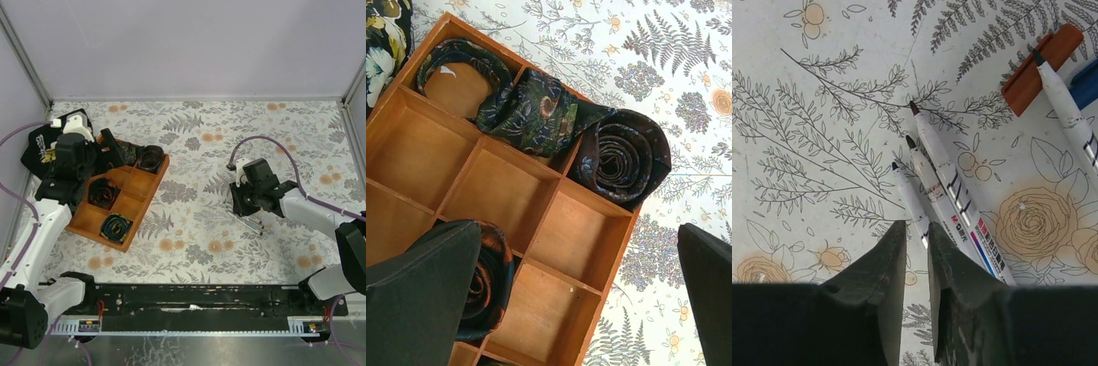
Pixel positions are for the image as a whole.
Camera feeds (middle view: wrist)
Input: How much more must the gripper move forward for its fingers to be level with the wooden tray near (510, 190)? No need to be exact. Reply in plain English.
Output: It's 0.14 m.
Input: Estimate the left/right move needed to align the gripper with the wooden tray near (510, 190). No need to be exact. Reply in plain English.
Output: 0.07 m to the left, roughly.
